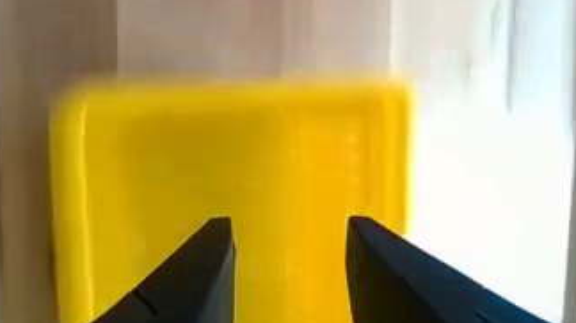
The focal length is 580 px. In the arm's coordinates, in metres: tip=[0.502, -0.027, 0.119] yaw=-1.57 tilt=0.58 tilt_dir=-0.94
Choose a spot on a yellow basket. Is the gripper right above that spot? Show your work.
Yellow basket: pixel (272, 153)
Spot straight below the gripper: (119, 184)
Offset right in the image ≈ 0.067 m
Offset up in the image ≈ 0.011 m
Image right, in the arm's axes = (cos(yaw), sin(yaw)) = (cos(-1.57), sin(-1.57)) = (0.001, -1.000)
Image up, in the arm's axes = (-sin(yaw), cos(yaw)) = (1.000, 0.001)
Move = offset right × image right + offset up × image up = 0.067 × (0.001, -1.000) + 0.011 × (1.000, 0.001) = (0.011, -0.067) m
Goal = tip + move = (0.502, -0.027) + (0.011, -0.067) = (0.513, -0.094) m
Length of the move = √(0.011² + (-0.067)²) = 0.068 m
Lined up (within 0.02 m)? 0.068 ≥ 0.02, so no
